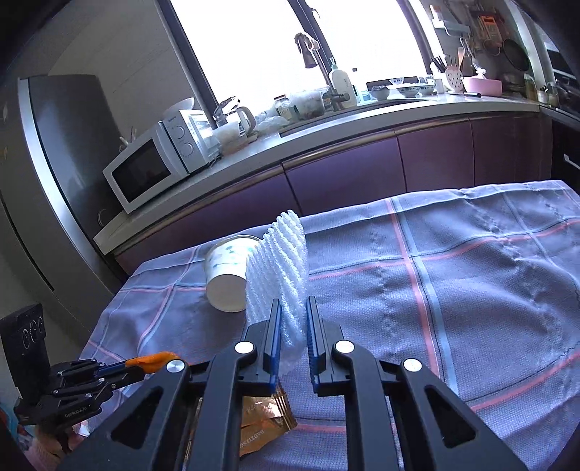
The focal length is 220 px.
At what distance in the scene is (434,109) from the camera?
467 millimetres

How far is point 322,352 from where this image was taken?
76mm

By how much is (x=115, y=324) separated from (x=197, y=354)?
237mm

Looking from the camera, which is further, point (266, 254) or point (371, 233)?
point (371, 233)

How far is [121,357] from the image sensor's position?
0.758 feet

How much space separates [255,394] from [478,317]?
0.547ft

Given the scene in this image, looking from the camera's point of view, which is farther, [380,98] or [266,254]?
[380,98]

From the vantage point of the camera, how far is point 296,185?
0.584m

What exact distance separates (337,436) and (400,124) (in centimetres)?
68.1

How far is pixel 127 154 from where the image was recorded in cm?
63.4

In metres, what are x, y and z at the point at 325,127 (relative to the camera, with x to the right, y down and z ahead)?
(0.087, -0.322, 0.511)

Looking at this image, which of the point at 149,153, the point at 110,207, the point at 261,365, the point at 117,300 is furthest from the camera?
the point at 110,207

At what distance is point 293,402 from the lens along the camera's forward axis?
138 millimetres

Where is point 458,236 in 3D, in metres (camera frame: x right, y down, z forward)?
(0.174, -0.016, 0.185)

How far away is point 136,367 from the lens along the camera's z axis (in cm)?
15.8

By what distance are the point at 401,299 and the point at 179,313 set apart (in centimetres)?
27.0

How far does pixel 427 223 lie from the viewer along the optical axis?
217mm
